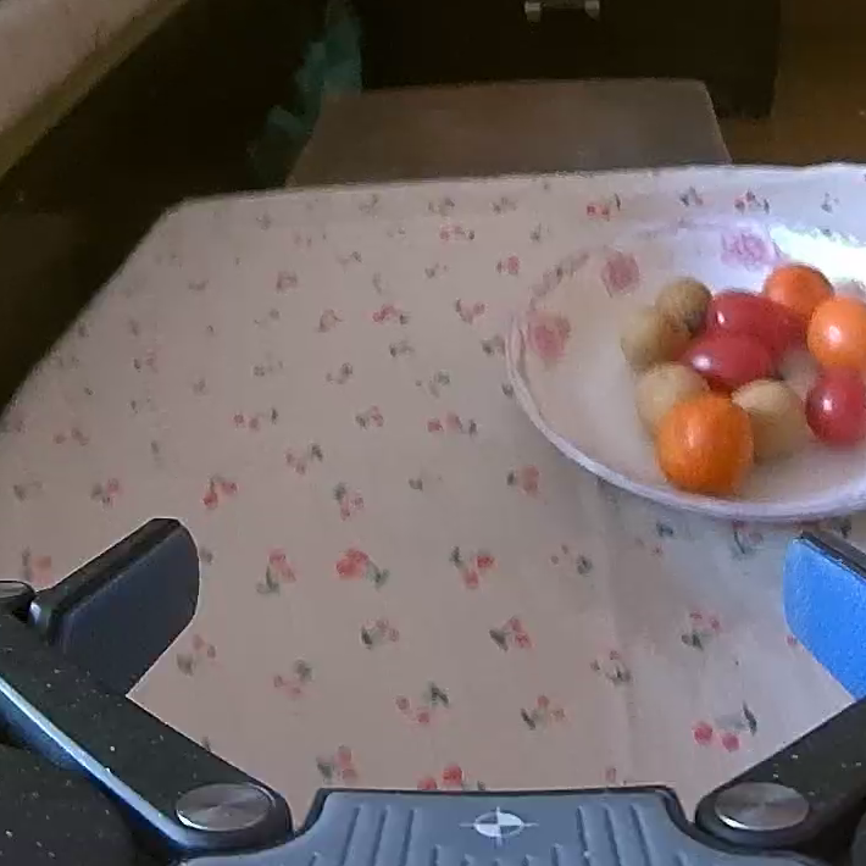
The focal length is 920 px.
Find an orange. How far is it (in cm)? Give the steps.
Pixel: (699, 436)
Edge pixels: (655, 445), (751, 445)
Apparent size = 751 - 655 = 96 px
Actual size ≈ 3.2 cm
Depth = focal length * actual size / apparent size = 920 * 3.2 / 96 = 30.7 cm
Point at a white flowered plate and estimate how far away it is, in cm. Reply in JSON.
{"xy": [571, 379], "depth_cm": 35.3}
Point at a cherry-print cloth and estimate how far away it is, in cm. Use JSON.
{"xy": [428, 600], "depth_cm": 28.7}
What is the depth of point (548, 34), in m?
1.096
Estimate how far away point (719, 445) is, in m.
0.289
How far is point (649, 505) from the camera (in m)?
0.315
